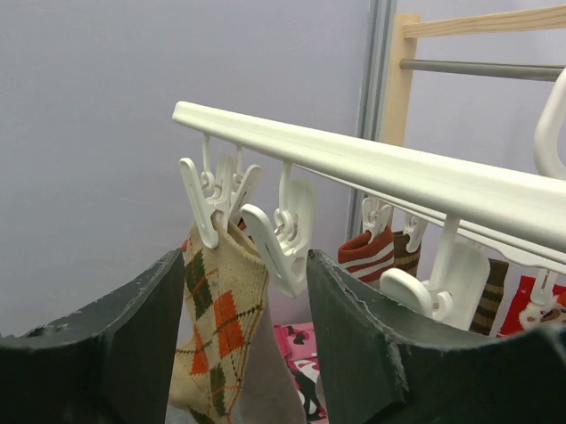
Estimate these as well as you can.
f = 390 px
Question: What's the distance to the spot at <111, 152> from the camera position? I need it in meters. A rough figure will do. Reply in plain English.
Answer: The spot at <111, 152> is at a depth of 0.55 meters.

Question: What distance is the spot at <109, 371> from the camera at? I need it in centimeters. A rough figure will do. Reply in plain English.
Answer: The spot at <109, 371> lies at roughly 7 centimeters from the camera.

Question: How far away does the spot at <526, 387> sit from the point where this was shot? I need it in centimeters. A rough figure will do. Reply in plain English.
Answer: The spot at <526, 387> sits 4 centimeters from the camera.

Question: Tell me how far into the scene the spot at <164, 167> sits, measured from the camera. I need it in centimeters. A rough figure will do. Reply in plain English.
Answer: From the viewpoint of this photo, the spot at <164, 167> is 59 centimeters away.

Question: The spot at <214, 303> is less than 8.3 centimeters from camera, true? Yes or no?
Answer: No.

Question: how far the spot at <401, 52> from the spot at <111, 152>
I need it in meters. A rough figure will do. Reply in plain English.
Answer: As the crow flies, the spot at <401, 52> to the spot at <111, 152> is 0.41 meters.

